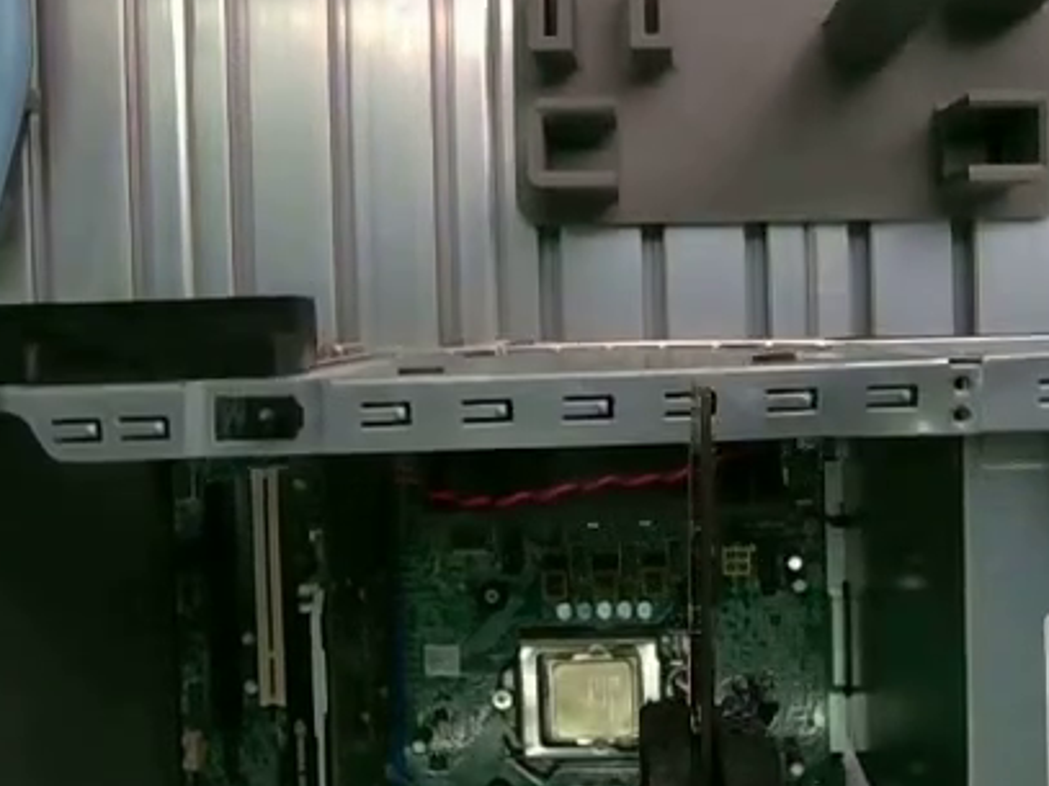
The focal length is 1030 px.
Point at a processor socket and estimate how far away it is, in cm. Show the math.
Pixel: (583, 686)
Edge pixels: (590, 637), (590, 758)
Apparent span = 758 - 637 = 121 px
Real span ~ 4.5 cm
Depth = focal length * real span / apparent span = 1030 * 4.5 / 121 = 38.3 cm
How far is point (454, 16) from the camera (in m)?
0.389
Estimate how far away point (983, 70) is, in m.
0.384
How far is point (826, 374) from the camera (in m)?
0.222
